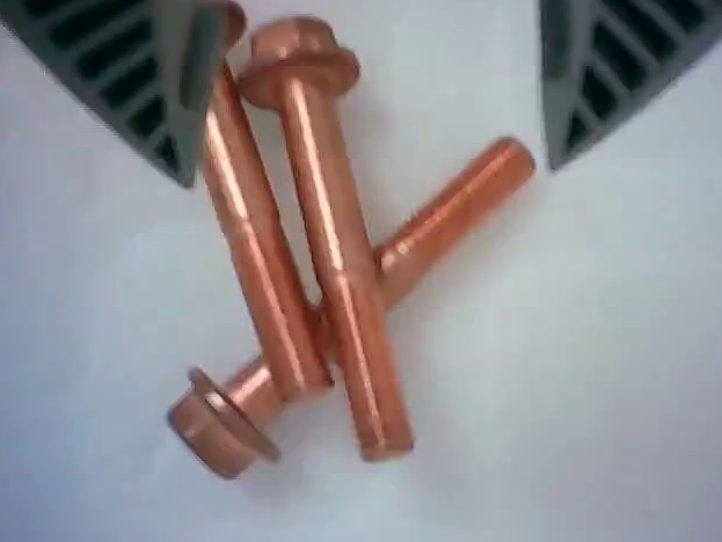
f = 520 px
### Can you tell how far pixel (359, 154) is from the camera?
0.172 m

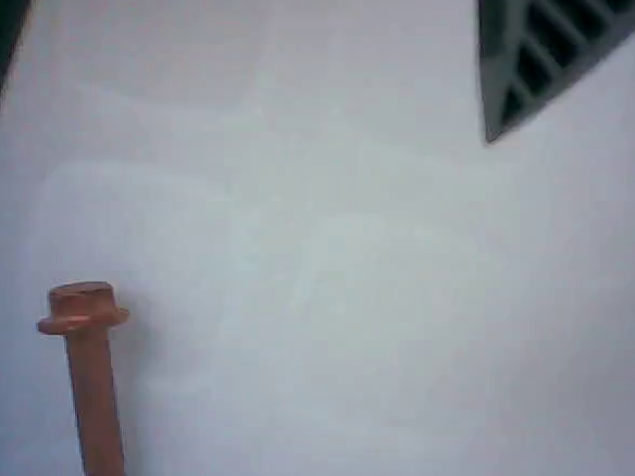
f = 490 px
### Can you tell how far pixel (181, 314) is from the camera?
0.223 m

